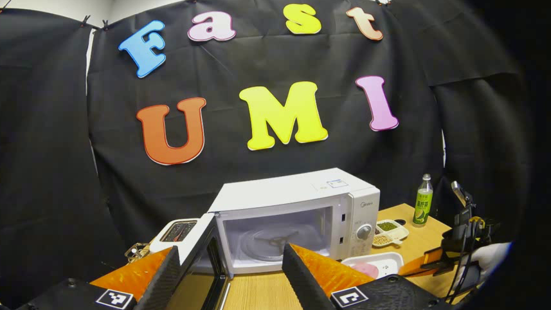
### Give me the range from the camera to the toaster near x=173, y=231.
46.0 centimetres

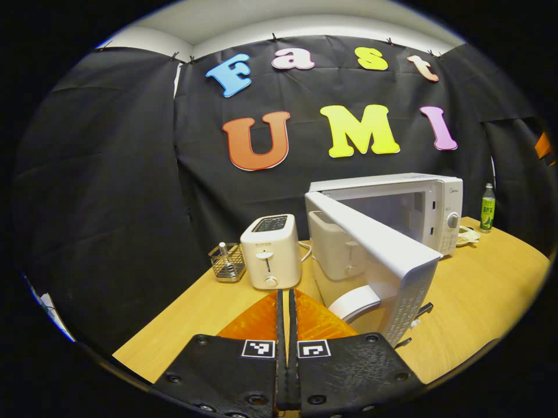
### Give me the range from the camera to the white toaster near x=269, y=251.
38.4 centimetres

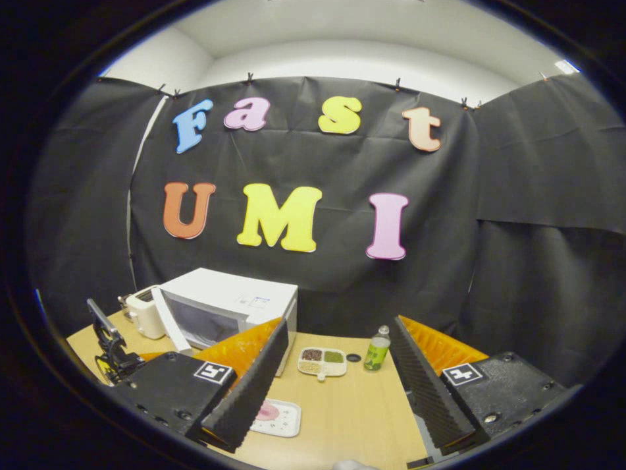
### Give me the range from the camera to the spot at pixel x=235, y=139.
80.7 centimetres

